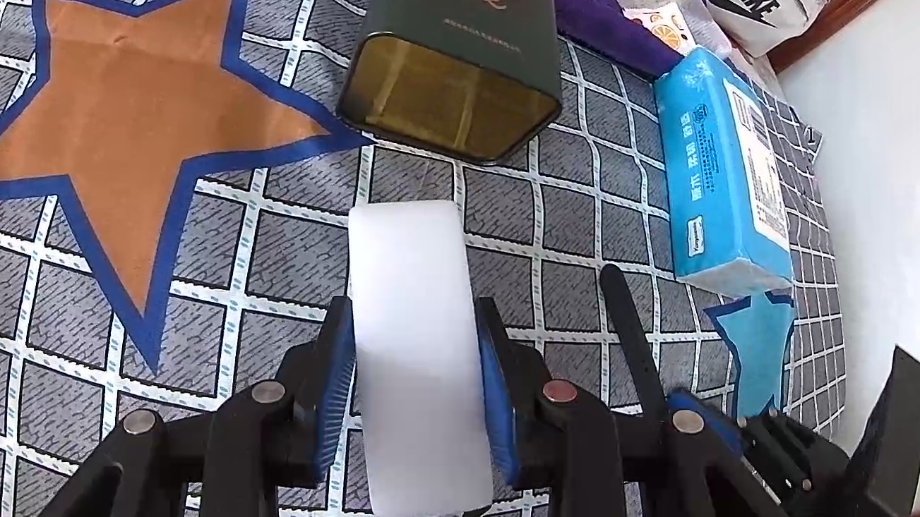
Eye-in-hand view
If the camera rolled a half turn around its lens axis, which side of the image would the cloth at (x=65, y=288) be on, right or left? right
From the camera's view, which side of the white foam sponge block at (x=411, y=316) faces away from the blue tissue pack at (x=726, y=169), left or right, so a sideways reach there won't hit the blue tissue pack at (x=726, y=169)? left
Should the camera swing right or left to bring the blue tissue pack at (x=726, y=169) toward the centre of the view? right
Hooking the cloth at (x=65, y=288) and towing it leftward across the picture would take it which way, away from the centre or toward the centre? away from the centre
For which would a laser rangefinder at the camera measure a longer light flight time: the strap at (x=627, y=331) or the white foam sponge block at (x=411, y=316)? the strap
